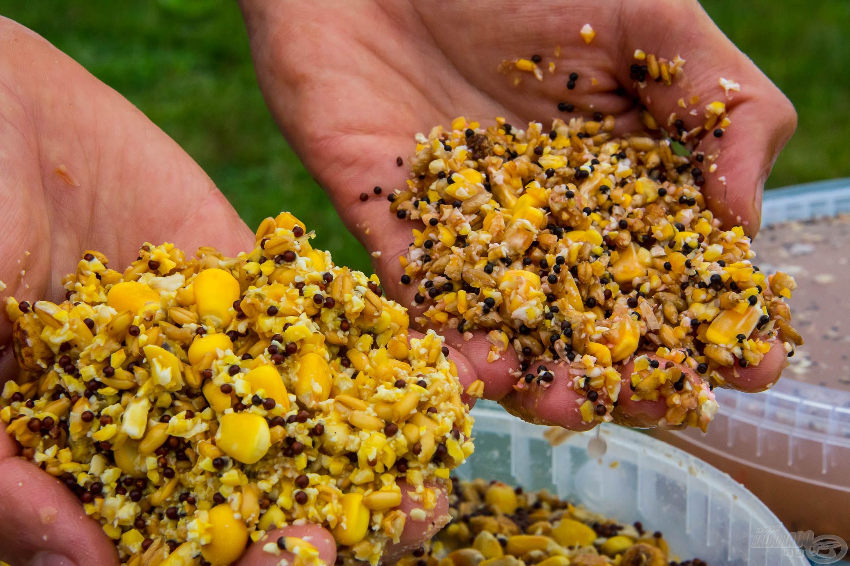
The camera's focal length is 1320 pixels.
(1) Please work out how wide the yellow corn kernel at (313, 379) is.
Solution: 0.7 centimeters
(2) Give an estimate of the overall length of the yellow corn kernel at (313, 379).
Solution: I'd say 1.2 centimeters.
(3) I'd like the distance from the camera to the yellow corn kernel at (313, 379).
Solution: Depth: 29.5 centimeters.
